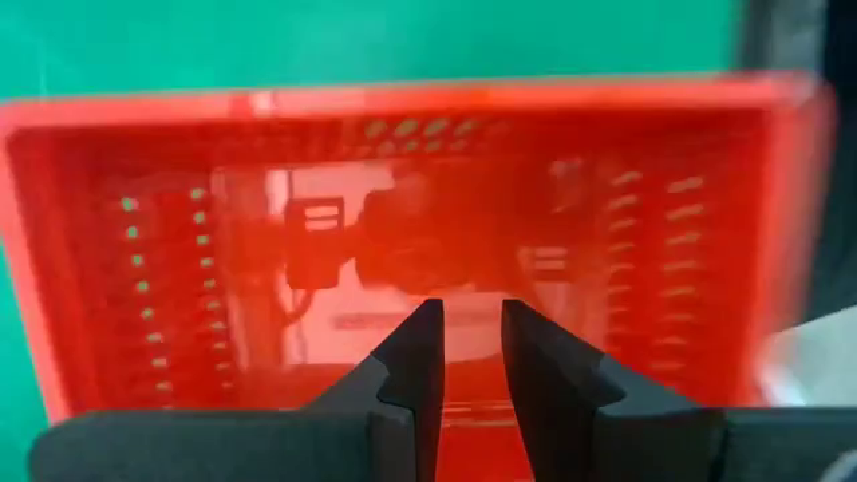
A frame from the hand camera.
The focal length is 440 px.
Are my finger tips less than 0.05m off from the red basket near (239, 225)? (yes/no)
no
